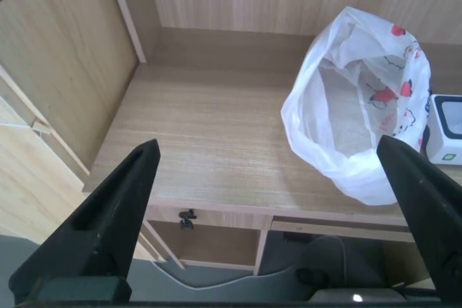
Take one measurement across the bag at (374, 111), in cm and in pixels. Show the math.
Actual size ≈ 21.2 cm
Endpoints: (297, 76), (422, 133)
Size in pixels = √((422 − 297)² + (133 − 76)²) = 137 px
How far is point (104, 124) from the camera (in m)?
0.550
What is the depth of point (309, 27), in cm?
68.4
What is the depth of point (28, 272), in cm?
7.0
